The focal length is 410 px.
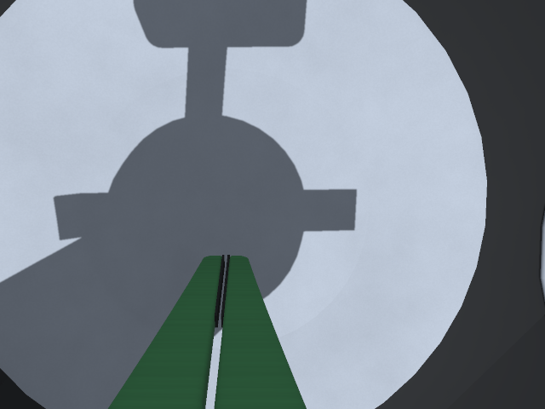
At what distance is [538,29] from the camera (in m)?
0.213

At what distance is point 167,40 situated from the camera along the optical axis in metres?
0.186

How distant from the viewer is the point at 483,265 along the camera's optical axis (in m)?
0.236

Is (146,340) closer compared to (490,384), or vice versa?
(146,340)

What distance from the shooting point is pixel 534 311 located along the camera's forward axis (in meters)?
0.246

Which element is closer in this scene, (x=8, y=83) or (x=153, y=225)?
(x=8, y=83)

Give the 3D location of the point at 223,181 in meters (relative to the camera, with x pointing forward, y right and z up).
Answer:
(0.206, -0.025, 0.012)

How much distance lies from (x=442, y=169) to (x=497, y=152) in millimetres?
45

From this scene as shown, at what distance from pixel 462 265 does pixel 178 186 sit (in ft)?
0.496

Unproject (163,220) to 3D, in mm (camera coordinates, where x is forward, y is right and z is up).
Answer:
(207, -55, -8)

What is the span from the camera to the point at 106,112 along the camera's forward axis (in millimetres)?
193

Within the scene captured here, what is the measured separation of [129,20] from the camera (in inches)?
7.01

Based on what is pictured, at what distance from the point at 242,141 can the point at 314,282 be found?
86 mm

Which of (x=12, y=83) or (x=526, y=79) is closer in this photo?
(x=12, y=83)

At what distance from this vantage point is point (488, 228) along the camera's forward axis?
0.762 ft

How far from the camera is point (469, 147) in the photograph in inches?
7.80

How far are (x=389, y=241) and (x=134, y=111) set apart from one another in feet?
0.480

